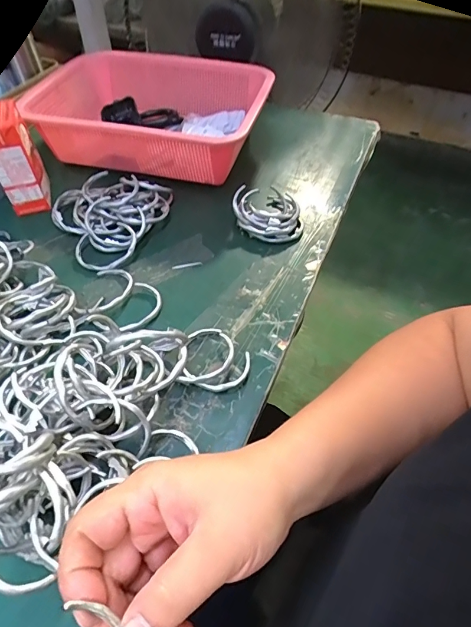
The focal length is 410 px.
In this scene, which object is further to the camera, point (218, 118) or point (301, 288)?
point (218, 118)

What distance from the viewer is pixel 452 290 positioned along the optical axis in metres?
1.379

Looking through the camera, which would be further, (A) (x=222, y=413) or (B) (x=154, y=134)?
(B) (x=154, y=134)

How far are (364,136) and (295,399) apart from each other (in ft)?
2.322

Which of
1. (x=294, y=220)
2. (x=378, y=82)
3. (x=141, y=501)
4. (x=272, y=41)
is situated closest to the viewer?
(x=141, y=501)

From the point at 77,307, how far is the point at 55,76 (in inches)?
14.64

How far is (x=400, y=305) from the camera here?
4.352 ft

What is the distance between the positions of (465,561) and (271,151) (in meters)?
0.527

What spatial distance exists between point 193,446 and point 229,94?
1.633 ft

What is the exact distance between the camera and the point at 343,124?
616 mm

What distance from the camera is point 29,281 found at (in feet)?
1.392

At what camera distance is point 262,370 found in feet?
1.166

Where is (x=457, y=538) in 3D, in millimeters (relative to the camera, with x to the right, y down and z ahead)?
(90, 91, 165)

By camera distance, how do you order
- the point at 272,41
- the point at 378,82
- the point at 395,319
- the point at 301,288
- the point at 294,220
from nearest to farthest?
the point at 301,288 < the point at 294,220 < the point at 272,41 < the point at 395,319 < the point at 378,82

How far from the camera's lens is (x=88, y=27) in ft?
1.916

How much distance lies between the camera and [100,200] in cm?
45.4

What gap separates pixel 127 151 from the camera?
499 mm

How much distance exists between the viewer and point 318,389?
3.688 feet

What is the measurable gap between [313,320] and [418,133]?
109.0 cm

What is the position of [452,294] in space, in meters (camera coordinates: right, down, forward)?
(0.735, -0.065, 1.379)

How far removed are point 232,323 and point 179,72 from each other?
41.1cm

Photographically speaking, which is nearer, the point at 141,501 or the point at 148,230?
the point at 141,501

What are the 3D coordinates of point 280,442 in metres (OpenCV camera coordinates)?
(0.025, 0.072, 0.228)
